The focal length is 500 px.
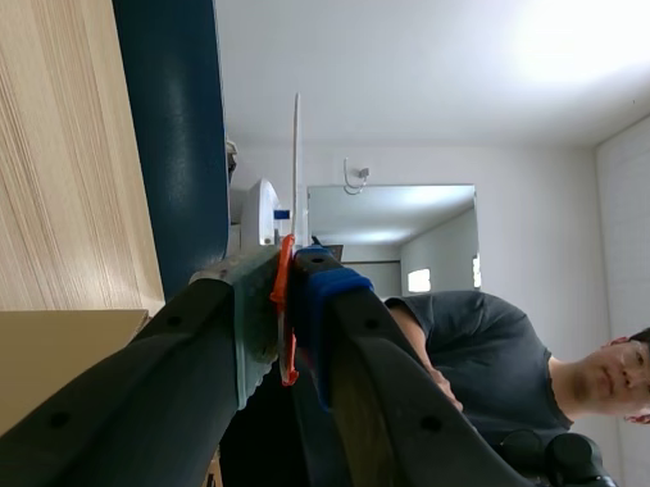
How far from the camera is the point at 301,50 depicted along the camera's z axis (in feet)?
6.167

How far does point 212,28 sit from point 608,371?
1.010 meters

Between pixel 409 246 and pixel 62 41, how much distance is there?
10.866ft

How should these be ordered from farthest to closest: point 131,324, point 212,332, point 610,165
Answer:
point 610,165 → point 131,324 → point 212,332

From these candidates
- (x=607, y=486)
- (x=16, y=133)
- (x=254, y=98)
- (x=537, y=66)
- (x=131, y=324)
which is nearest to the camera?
(x=131, y=324)

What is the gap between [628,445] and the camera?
2521mm

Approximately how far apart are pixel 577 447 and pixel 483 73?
5.003 ft

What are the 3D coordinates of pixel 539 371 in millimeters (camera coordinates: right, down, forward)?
(492, 294, 1134)

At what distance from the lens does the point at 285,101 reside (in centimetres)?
231.0

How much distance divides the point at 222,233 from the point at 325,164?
7.364 feet

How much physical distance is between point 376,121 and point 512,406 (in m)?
1.720

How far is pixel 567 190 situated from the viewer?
2.774m

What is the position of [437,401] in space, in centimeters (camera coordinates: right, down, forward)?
(1.6, 2.2, 7.0)

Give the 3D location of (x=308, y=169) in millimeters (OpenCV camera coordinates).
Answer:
(-93, -415, 2853)

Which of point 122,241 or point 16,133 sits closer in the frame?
point 16,133

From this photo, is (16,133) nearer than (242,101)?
Yes

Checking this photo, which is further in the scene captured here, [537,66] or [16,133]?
[537,66]

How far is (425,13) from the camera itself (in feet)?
5.367

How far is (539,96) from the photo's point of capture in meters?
2.198

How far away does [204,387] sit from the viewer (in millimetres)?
90

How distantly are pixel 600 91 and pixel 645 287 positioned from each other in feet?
3.230

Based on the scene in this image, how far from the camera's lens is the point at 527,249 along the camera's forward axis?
2.751 meters

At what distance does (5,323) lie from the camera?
20.5 cm
